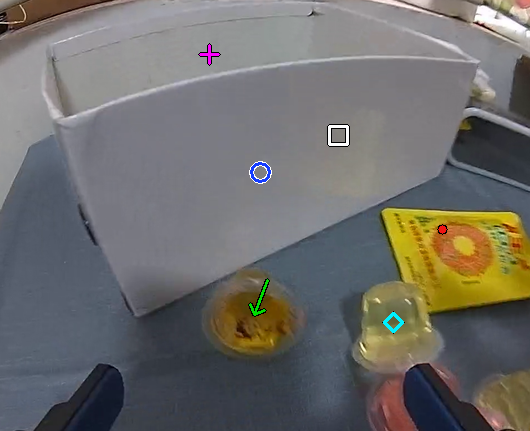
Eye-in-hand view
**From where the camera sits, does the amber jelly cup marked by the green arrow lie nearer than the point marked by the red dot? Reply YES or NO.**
YES

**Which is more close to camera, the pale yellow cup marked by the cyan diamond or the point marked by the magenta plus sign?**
pale yellow cup marked by the cyan diamond

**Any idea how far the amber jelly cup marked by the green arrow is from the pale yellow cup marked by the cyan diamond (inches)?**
2.8

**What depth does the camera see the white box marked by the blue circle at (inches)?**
6.4

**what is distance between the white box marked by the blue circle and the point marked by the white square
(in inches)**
1.9

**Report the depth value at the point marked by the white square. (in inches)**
7.0

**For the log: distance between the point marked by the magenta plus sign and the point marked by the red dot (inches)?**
10.3

